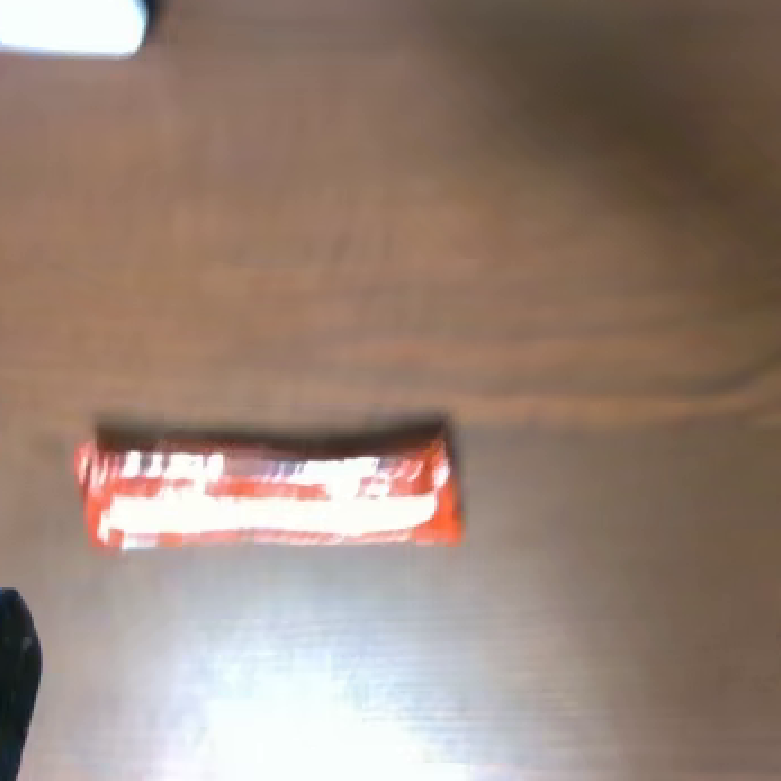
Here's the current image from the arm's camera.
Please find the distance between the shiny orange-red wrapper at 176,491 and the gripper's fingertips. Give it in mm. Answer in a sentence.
The gap from the gripper tips to the shiny orange-red wrapper at 176,491 is around 262 mm.
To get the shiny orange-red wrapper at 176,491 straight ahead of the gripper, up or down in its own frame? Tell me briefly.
You'd move down.
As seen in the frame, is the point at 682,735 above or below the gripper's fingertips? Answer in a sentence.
In the frame, the point at 682,735 is below the gripper's fingertips.
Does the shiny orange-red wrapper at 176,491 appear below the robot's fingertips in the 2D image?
No.
